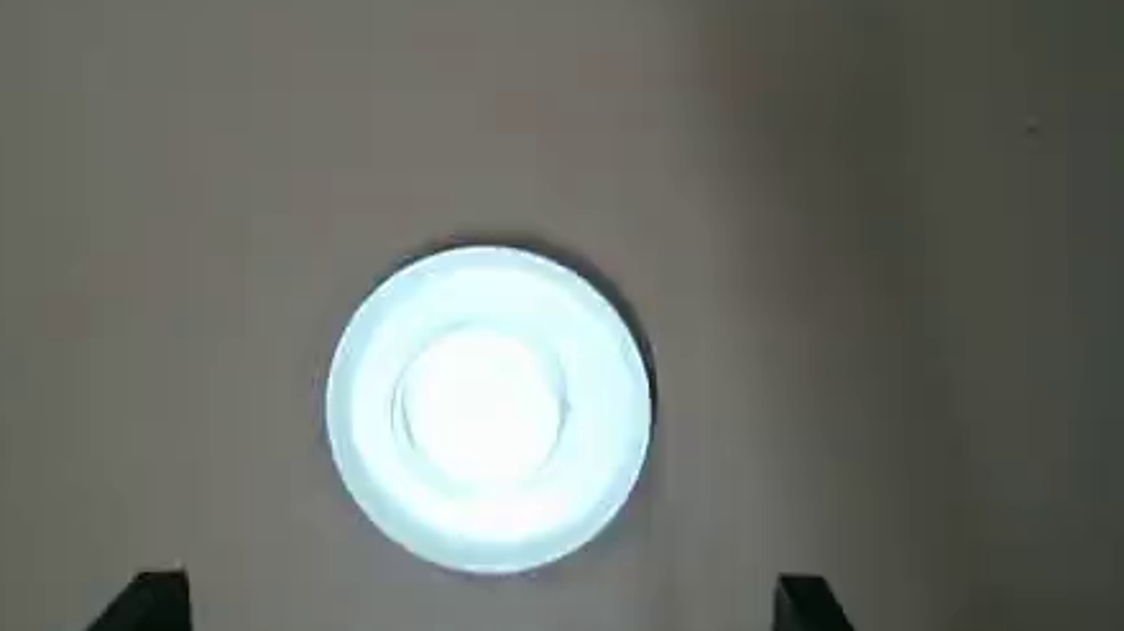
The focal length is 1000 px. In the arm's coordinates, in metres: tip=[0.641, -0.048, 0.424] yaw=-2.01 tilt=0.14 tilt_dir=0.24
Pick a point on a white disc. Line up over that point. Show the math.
White disc: pixel (489, 389)
Going straight down, the gripper lands at: (603, 345)
Error right in the picture ≈ -0.067 m
Error up in the picture ≈ -0.027 m
Picture right, in the arm's axes = (cos(yaw), sin(yaw)) = (cos(-2.01), sin(-2.01)) = (-0.425, -0.905)
Picture up, in the arm's axes = (-sin(yaw), cos(yaw)) = (0.905, -0.425)
Move = error right × picture right + error up × picture up = -0.067 × (-0.425, -0.905) + (-0.027) × (0.905, -0.425) = (0.004, 0.072) m
New position = tip + move = (0.641, -0.048) + (0.004, 0.072) = (0.645, 0.024) m
Length of the move = √(0.004² + 0.072²) = 0.072 m
Lined up already (within 0.02 m)? 0.072 ≥ 0.02, so no
